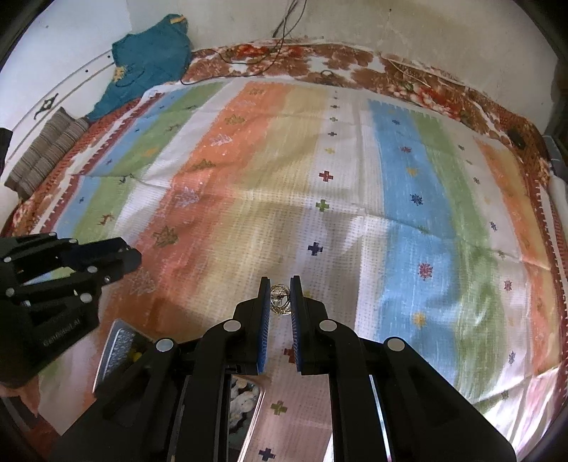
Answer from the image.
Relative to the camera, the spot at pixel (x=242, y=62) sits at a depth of 58.0 cm.
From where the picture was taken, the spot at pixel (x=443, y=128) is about 40.5 cm away.
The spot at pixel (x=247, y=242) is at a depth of 24.9 cm.
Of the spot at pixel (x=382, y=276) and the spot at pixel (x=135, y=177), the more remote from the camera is the spot at pixel (x=135, y=177).
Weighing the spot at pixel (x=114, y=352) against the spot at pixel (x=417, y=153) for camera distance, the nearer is the spot at pixel (x=114, y=352).
